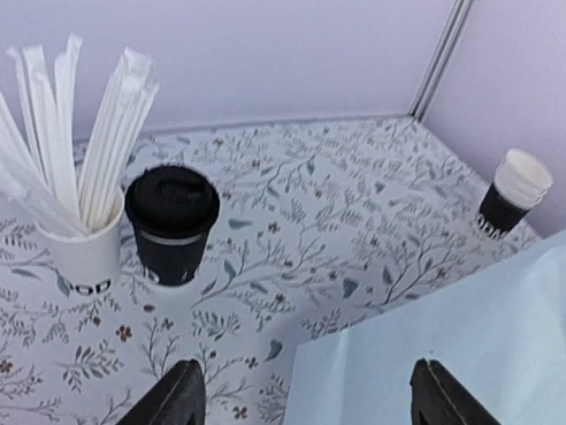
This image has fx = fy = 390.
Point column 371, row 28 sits 685 millimeters from the camera.
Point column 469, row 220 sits 626 millimeters from the camera.
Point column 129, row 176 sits 514 millimeters from the camera.
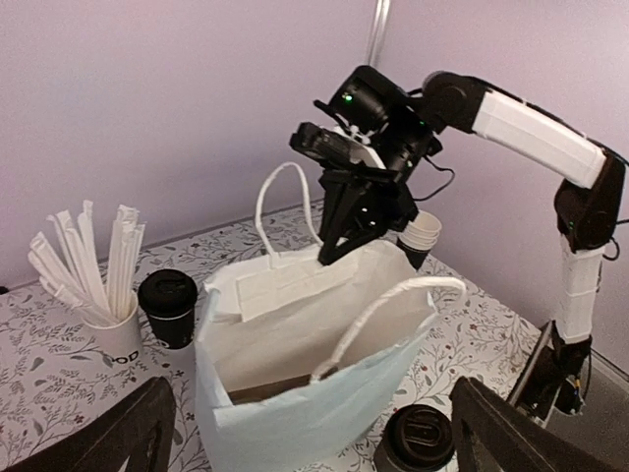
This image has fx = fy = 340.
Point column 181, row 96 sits 597 millimeters from the camera.
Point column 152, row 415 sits 80 millimeters from the camera.
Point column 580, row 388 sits 484 millimeters from the camera.
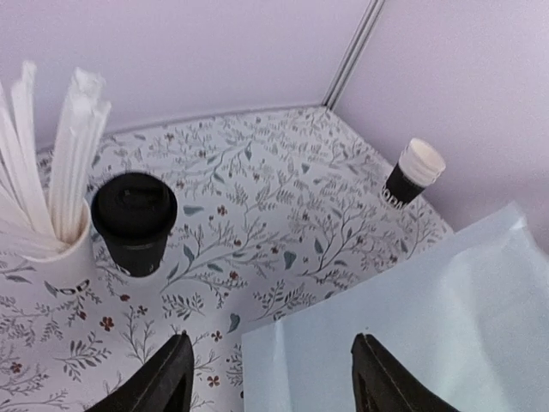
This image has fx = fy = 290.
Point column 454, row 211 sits 665 millimeters from the camera.
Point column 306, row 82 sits 758 millimeters from the camera.
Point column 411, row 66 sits 648 millimeters from the camera.
